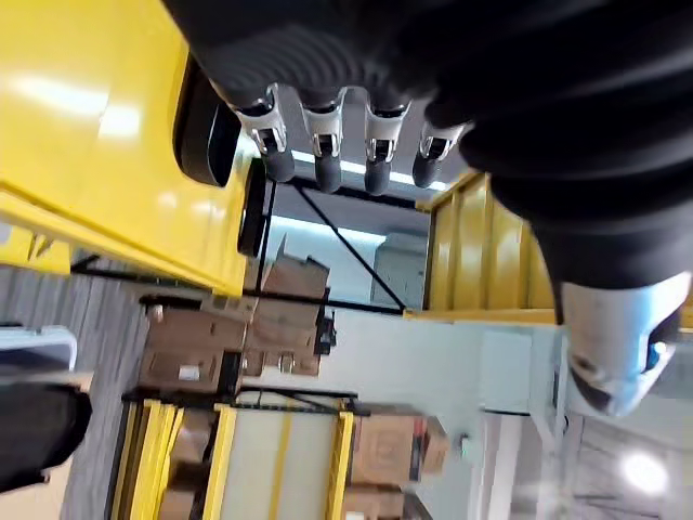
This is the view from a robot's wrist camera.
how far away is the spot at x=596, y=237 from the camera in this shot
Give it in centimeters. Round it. The spot at x=596, y=237 sits about 9 centimeters away.
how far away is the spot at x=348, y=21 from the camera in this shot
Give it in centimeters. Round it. The spot at x=348, y=21 sits about 8 centimeters away.
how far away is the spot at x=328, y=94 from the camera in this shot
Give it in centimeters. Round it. The spot at x=328, y=94 sits about 15 centimeters away.
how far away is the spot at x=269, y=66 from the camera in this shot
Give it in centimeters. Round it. The spot at x=269, y=66 sits about 9 centimeters away.
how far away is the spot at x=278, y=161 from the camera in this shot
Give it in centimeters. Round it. The spot at x=278, y=161 sits about 18 centimeters away.
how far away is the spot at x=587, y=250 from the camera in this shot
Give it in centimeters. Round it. The spot at x=587, y=250 sits about 9 centimeters away.
